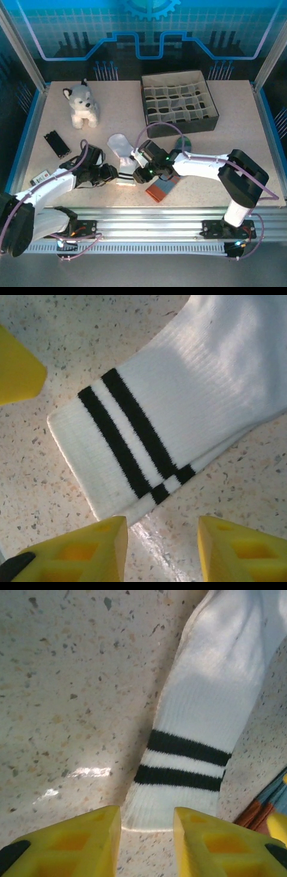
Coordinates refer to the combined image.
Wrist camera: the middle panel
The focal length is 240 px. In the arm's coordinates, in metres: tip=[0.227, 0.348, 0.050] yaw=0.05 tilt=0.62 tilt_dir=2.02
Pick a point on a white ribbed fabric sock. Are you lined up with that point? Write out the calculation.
White ribbed fabric sock: pixel (205, 385)
Spot straight below the gripper: (180, 509)
Gap right in the image ≈ 0.016 m
Gap up in the image ≈ 0.067 m
Image right, in the arm's axes = (cos(yaw), sin(yaw)) = (cos(0.05), sin(0.05)) = (0.999, 0.050)
Image up, in the arm's axes = (-sin(yaw), cos(yaw)) = (-0.050, 0.999)
Move = gap right × image right + gap up × image up = 0.016 × (0.999, 0.050) + 0.067 × (-0.050, 0.999) = (0.013, 0.068) m
Goal = tip + move = (0.227, 0.348) + (0.013, 0.068) = (0.240, 0.416) m
Length of the move = √(0.013² + 0.068²) = 0.069 m
Lined up (within 0.02 m)? 0.069 ≥ 0.02, so no
